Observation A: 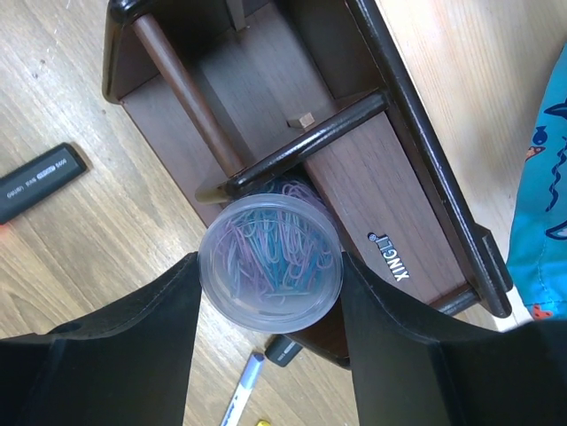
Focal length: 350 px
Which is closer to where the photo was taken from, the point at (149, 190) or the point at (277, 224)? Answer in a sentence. Between the point at (277, 224) and the point at (149, 190), the nearer to the camera turns out to be the point at (277, 224).
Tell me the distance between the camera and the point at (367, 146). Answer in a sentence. The camera sees the point at (367, 146) at a depth of 0.145 meters.
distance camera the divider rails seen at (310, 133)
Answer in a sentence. Judging by eye, the divider rails seen at (310, 133) are 0.137 meters from the camera.
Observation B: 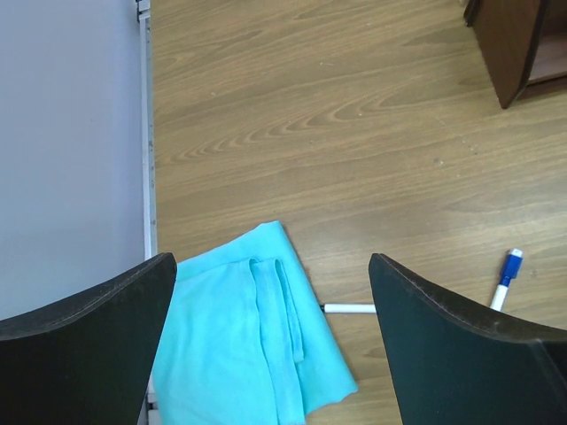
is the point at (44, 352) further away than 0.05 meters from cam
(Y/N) Y
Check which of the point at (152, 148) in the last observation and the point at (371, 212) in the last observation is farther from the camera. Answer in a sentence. Of the point at (152, 148) in the last observation and the point at (371, 212) in the last observation, the one sitting further away is the point at (152, 148) in the last observation.
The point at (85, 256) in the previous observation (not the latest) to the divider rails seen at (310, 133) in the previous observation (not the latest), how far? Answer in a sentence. The distance of the point at (85, 256) in the previous observation (not the latest) from the divider rails seen at (310, 133) in the previous observation (not the latest) is about 0.225 meters.
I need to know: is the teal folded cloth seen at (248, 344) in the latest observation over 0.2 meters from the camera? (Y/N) Y
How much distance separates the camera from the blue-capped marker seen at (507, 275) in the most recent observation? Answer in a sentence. The camera is separated from the blue-capped marker seen at (507, 275) in the most recent observation by 0.345 meters.
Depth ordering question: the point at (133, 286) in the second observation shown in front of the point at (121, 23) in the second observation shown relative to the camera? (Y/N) Y
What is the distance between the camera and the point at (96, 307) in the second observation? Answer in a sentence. The distance between the lens and the point at (96, 307) in the second observation is 0.089 meters.
